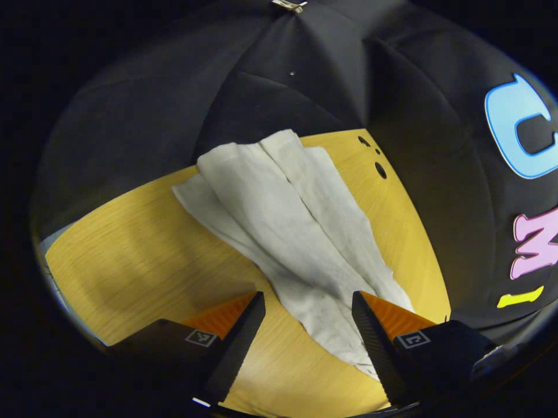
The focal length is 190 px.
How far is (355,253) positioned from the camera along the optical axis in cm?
21.7

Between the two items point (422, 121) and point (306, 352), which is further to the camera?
point (422, 121)

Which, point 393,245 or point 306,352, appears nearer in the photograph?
point 306,352

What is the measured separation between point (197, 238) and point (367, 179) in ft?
1.161

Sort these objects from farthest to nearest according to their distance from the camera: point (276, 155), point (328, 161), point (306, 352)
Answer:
point (328, 161)
point (276, 155)
point (306, 352)

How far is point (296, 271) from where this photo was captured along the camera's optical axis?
0.546ft

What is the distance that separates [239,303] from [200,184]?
116 millimetres

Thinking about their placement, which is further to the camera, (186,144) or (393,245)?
(186,144)

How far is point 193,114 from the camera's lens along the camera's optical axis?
390 mm

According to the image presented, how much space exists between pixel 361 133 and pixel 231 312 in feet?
1.922

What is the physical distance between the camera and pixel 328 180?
9.98 inches

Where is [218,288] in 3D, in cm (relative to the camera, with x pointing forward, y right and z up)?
(13.2, -5.1, -7.1)

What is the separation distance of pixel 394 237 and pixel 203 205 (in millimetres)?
378

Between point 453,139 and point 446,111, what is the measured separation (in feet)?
0.309

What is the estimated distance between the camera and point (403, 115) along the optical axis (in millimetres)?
400

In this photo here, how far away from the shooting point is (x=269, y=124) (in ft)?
1.809

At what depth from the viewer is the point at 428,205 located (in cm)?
48.8

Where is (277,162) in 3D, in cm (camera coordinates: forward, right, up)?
(21.2, -0.3, 6.2)

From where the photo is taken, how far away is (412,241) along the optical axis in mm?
408

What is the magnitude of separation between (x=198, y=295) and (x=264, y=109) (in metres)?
0.579

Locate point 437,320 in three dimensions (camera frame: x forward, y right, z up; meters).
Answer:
(0.382, 0.574, -0.493)

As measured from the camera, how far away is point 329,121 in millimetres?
568

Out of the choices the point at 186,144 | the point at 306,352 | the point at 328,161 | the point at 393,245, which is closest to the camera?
the point at 306,352
